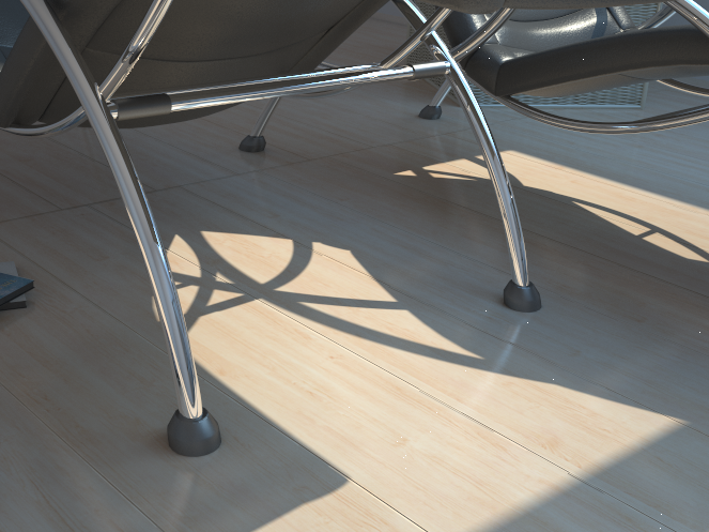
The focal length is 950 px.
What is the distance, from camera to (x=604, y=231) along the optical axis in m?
2.26

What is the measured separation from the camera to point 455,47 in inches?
81.8

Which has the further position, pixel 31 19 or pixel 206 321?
pixel 206 321

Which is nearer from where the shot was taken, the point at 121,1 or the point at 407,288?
the point at 121,1

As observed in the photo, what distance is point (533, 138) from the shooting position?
9.96 ft

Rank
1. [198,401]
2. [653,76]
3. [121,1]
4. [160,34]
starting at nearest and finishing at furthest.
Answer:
[198,401] → [121,1] → [160,34] → [653,76]

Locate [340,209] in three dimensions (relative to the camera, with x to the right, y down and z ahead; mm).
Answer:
(-33, -137, 2289)

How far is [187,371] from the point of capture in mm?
1315

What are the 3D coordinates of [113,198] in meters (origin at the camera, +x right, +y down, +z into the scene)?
(-0.57, -0.16, 2.26)

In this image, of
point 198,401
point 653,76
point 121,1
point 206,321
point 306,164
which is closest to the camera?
point 198,401

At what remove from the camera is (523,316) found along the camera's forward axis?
1796mm

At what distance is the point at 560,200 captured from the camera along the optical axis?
2.46m

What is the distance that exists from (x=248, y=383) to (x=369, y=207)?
0.90 meters

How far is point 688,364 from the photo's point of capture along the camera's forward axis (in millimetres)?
1658

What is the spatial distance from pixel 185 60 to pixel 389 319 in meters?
0.60

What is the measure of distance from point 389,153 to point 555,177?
483mm

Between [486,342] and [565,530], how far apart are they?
512 mm

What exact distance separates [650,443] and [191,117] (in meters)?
1.11

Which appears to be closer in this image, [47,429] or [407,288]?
[47,429]

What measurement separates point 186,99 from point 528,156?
1.61 meters

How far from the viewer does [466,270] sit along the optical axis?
1986 mm

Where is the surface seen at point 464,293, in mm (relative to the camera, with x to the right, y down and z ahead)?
(218, 54, 1876)

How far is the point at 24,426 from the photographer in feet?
4.45
